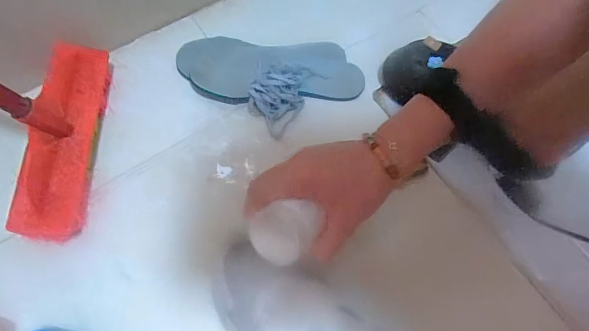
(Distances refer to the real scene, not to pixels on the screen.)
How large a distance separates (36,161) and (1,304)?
15.6 cm

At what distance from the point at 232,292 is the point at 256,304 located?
27 millimetres

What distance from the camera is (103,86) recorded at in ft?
1.765

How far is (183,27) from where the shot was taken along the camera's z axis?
57.6cm

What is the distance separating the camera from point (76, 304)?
45.6cm

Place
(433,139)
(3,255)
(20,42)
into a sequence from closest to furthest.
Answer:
1. (433,139)
2. (3,255)
3. (20,42)

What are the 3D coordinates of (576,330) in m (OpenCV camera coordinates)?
(0.315, 0.183, 0.438)

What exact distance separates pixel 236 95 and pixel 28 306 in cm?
33.1

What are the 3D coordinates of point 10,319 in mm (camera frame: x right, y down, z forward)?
(-299, 162, 442)

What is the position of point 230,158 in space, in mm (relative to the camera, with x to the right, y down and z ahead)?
(-76, -9, 487)

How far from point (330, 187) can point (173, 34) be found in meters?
0.371

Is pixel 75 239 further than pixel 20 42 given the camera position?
No

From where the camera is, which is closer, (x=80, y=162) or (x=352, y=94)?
(x=80, y=162)

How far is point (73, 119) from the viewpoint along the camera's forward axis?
1.594 ft

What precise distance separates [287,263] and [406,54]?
0.328 m

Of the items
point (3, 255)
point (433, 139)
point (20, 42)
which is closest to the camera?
point (433, 139)

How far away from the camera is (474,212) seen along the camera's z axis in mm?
477

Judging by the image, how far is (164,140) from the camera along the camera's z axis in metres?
0.521

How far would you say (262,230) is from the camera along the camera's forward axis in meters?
0.327

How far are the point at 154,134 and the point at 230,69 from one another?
0.129 metres

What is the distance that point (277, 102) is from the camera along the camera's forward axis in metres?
0.524

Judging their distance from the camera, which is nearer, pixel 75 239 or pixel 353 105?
pixel 75 239

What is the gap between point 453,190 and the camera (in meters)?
0.476
